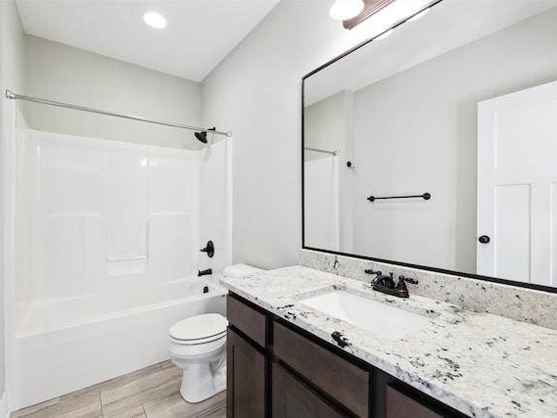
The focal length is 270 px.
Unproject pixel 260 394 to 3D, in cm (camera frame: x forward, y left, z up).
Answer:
(104, 7, -73)

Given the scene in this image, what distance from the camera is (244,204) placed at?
224 cm

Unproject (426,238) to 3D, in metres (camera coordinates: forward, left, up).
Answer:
(1.11, -0.60, -0.12)

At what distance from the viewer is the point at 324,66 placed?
59.4 inches

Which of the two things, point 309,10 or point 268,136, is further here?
point 268,136

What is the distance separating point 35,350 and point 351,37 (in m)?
2.59

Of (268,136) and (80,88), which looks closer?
(268,136)

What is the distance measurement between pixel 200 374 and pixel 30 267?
166 centimetres

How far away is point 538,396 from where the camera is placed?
50cm

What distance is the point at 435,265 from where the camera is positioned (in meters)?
1.07

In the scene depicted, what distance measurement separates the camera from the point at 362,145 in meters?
1.35

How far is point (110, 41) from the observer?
2250mm

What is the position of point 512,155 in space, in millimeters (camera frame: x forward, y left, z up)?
(885, -754, 174)

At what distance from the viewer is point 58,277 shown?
227 centimetres

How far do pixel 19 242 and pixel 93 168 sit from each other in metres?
0.91

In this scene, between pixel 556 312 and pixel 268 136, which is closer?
pixel 556 312

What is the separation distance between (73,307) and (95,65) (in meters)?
2.22

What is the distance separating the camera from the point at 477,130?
3.19ft

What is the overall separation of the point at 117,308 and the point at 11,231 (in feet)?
4.17

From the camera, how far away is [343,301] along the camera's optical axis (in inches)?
46.9

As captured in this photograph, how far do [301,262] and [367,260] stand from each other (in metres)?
0.44

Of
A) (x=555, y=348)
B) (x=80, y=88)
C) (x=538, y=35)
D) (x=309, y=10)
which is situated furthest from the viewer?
(x=80, y=88)

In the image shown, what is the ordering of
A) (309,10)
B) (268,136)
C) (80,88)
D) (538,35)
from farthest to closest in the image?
(80,88) → (268,136) → (309,10) → (538,35)
